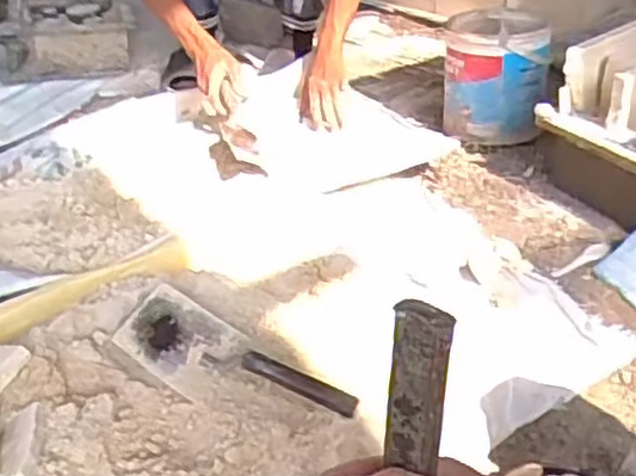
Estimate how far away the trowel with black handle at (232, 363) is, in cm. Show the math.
Opposite edges: (148, 294), (352, 417)
True span ≈ 26.5 cm
Apparent span = √((352 − 148)² + (417 − 294)²) = 238 px
Focal length ≈ 780 px
Distance from the camera = focal length × true span ÷ apparent span = 780 × 26.5 ÷ 238 = 86.8 cm
